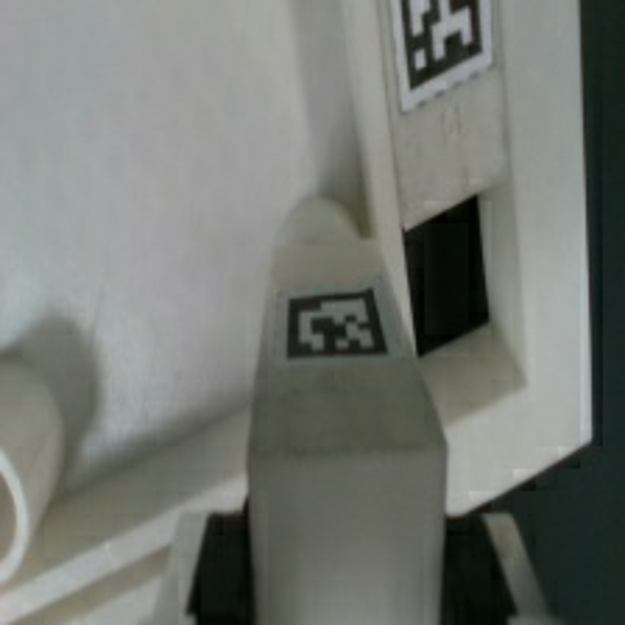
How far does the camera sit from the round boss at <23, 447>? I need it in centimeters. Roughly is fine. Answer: 15 cm.
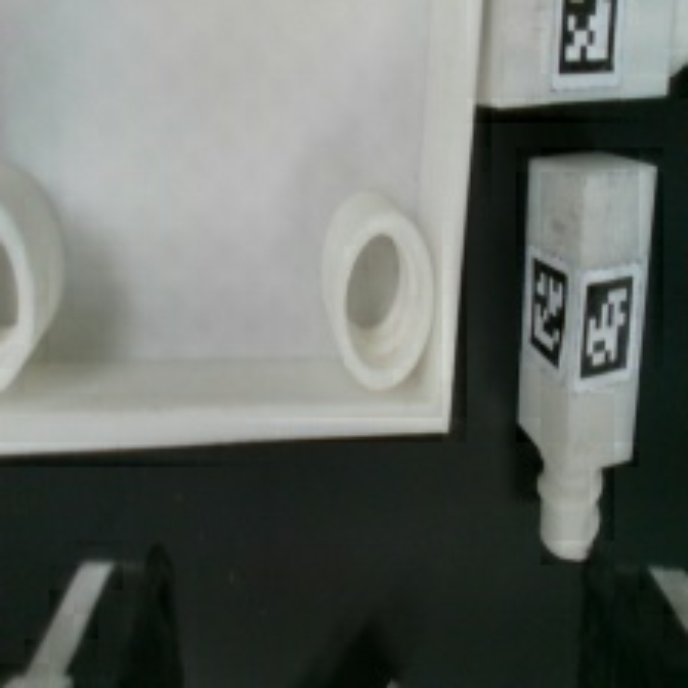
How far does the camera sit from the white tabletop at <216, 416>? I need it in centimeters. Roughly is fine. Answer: 14 cm.
